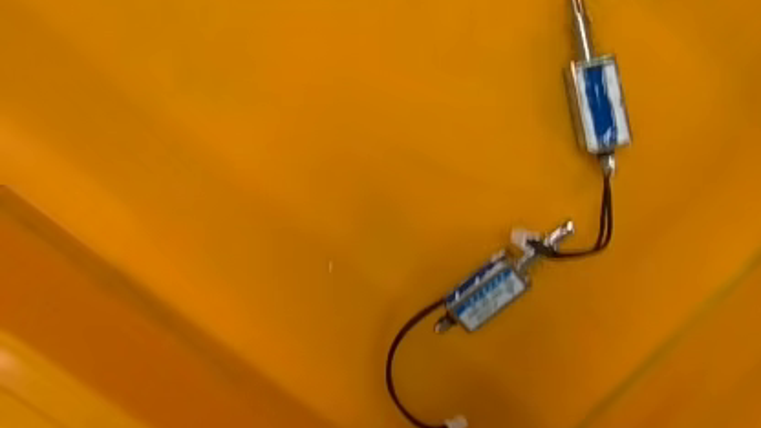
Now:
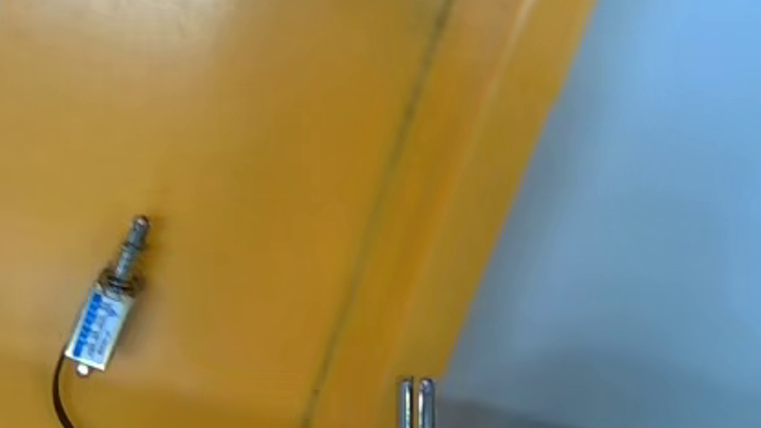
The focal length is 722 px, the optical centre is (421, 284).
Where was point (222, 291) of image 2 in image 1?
[575, 310]
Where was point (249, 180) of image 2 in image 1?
[647, 233]
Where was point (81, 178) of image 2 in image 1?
[531, 176]
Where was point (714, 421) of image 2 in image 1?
out of view
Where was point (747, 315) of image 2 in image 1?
out of view
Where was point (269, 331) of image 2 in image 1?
[588, 357]
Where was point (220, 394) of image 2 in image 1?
[521, 392]
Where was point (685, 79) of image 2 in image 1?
out of view
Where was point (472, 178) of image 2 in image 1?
out of view
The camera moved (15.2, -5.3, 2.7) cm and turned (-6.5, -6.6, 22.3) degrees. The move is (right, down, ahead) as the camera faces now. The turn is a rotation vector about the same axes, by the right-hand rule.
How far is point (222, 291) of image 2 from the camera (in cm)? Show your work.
Same point in image 1: (575, 310)
Lens distortion: small
With the camera's turn undone = (575, 310) rotated by (6.5, 6.6, -22.3) degrees = (646, 150)
Shift in x = 646 - 222 = 424 px
Pixels from centre = 646 - 421 = 225 px
Depth = (focal length × move right - pixels from centre × move ahead) / shift = (722 × 15.2 - 225 × 2.7) / 424 = (10974.4 - 607.5) / 424 = 10366.9 / 424 = 24.5 cm
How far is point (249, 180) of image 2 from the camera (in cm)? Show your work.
Same point in image 1: (647, 233)
Lens distortion: small
With the camera's turn undone = (647, 233) rotated by (6.5, 6.6, -22.3) degrees = (690, 43)
Shift in x = 690 - 249 = 441 px
Pixels from centre = 690 - 421 = 269 px
Depth = (focal length × move right - pixels from centre × move ahead) / shift = (722 × 15.2 - 269 × 2.7) / 441 = (10974.4 - 726.3) / 441 = 10248.1 / 441 = 23.2 cm
